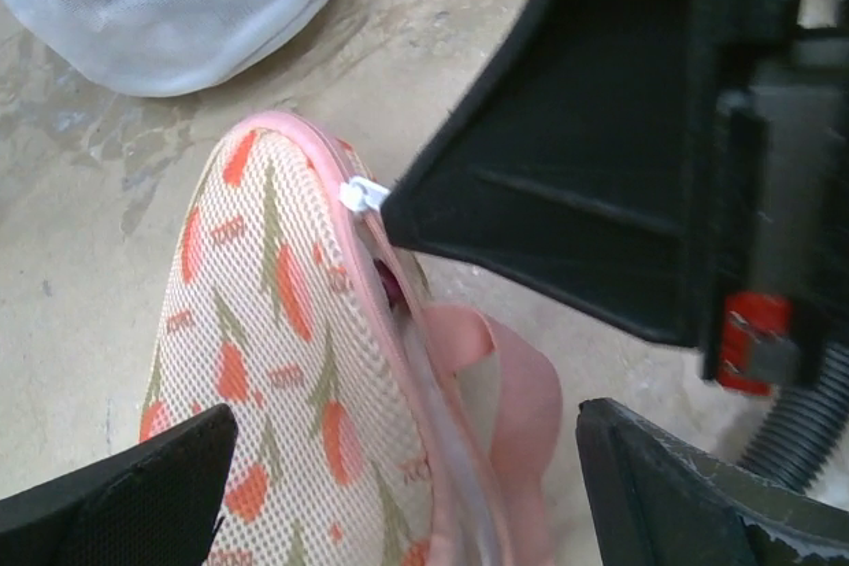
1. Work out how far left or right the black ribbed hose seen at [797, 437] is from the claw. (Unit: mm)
135 right
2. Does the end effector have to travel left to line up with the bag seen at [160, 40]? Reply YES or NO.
YES.
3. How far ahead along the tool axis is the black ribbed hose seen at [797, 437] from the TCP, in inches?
1.1
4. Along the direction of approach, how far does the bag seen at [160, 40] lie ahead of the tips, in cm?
19.5
